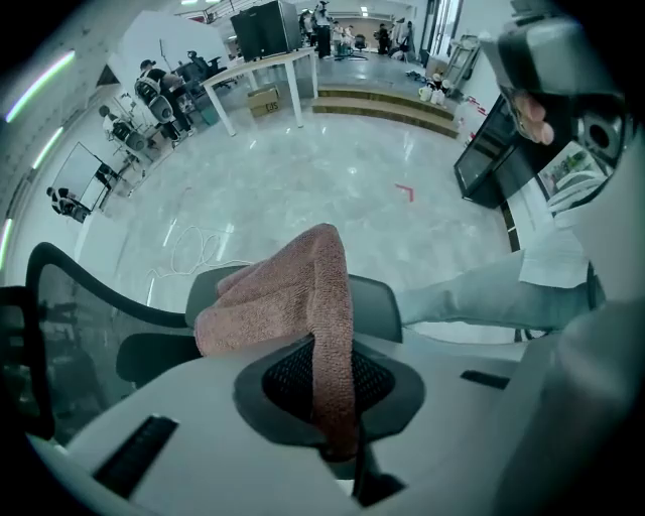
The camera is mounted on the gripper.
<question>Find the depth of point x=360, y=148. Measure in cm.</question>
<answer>117 cm</answer>
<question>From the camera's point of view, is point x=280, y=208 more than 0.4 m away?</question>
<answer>yes</answer>
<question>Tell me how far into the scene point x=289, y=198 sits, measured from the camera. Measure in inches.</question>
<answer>41 in</answer>
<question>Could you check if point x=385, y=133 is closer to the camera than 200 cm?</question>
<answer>yes</answer>
